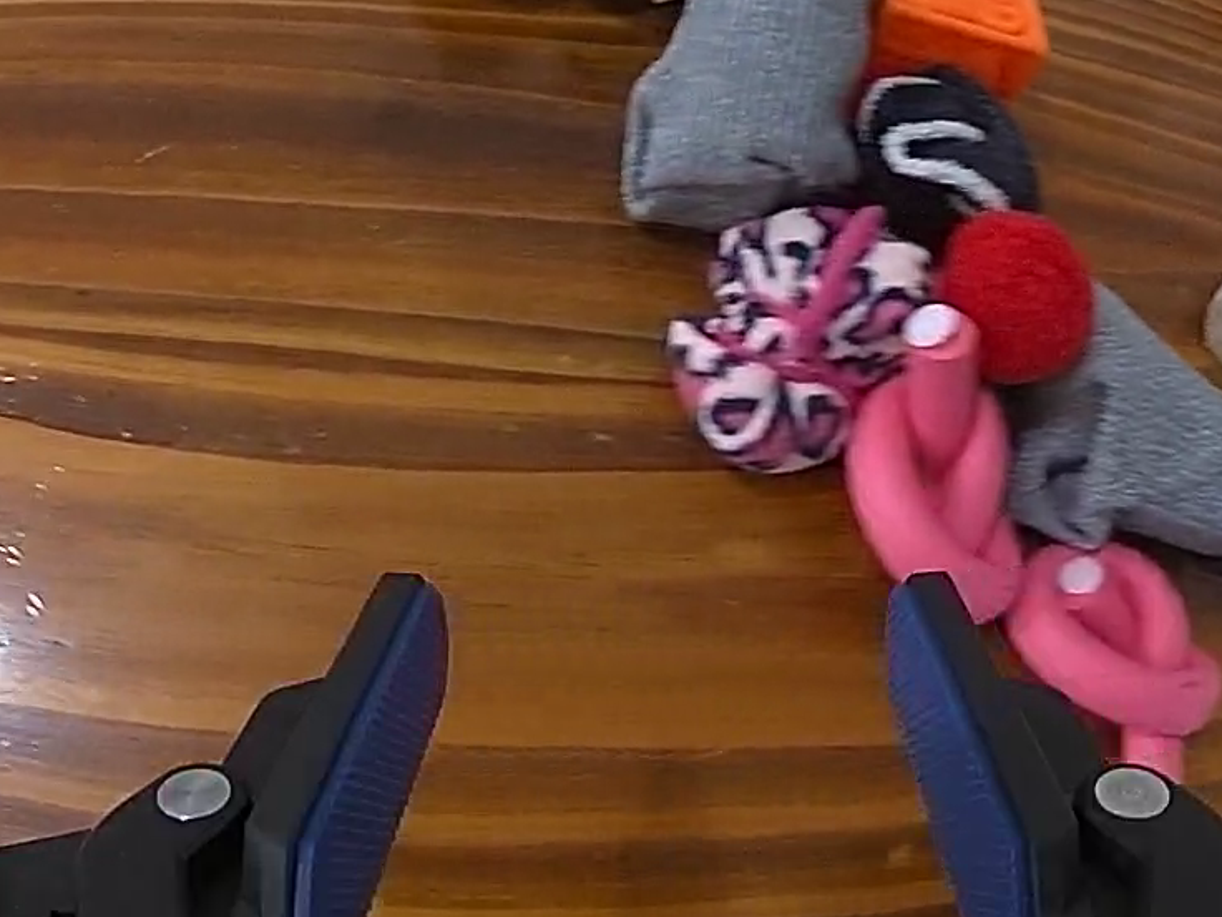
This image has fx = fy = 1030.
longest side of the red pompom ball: 41 millimeters
